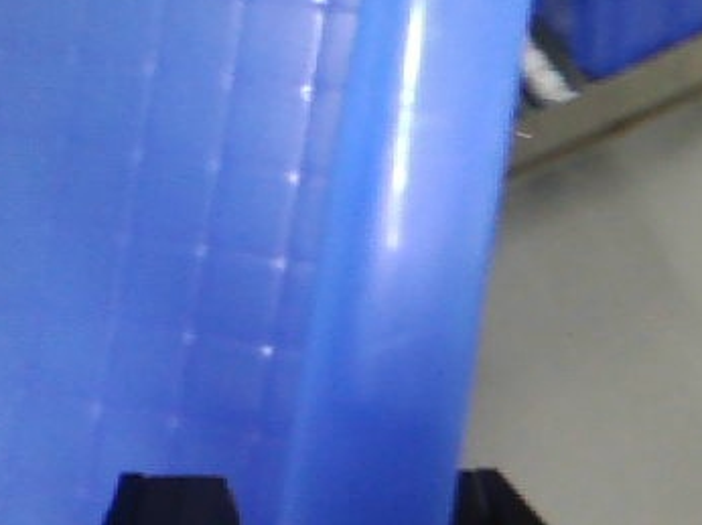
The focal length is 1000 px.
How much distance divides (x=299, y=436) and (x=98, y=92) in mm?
187

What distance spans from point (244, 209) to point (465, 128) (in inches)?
5.92

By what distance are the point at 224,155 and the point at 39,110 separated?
0.177 feet

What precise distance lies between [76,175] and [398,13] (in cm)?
17.0

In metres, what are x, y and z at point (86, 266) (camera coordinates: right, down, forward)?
(-0.069, 0.001, 0.260)

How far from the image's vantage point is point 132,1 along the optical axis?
26.7cm

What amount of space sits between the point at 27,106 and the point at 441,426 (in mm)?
202

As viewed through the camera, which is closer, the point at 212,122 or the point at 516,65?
the point at 516,65

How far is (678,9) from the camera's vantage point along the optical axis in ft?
3.356

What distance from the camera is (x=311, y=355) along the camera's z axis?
0.348ft

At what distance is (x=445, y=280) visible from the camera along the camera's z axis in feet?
0.348

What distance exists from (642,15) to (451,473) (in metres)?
0.980

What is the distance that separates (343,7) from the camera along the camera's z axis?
0.254m

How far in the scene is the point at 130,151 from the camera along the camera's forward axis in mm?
263

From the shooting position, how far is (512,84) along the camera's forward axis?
113 millimetres

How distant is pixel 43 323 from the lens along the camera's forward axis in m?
0.258

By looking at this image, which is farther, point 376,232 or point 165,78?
point 165,78

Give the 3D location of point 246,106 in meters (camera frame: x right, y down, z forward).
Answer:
(-0.027, -0.040, 0.258)

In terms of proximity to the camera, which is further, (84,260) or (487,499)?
(84,260)

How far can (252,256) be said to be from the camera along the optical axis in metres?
0.254

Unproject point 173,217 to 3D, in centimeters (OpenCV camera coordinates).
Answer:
(-4.6, -1.2, 25.8)
